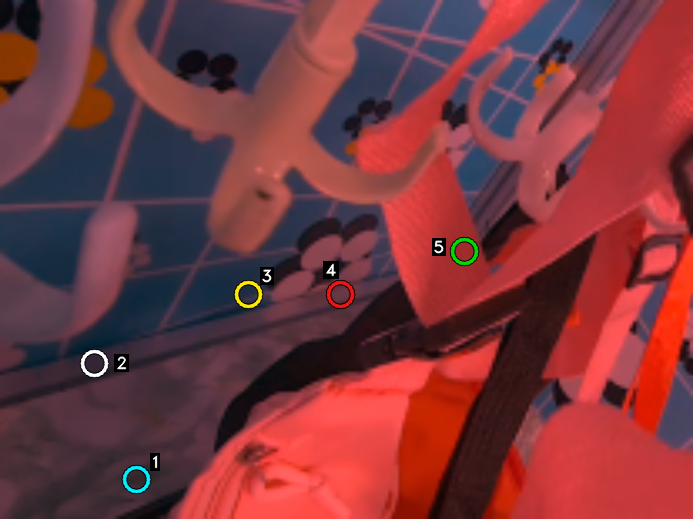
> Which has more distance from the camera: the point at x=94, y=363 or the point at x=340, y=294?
The point at x=340, y=294
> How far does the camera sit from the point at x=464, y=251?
0.246 m
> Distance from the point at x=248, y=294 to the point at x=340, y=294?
0.127 m
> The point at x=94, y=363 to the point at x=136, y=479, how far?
0.124 m
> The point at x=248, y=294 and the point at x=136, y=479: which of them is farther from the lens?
The point at x=248, y=294
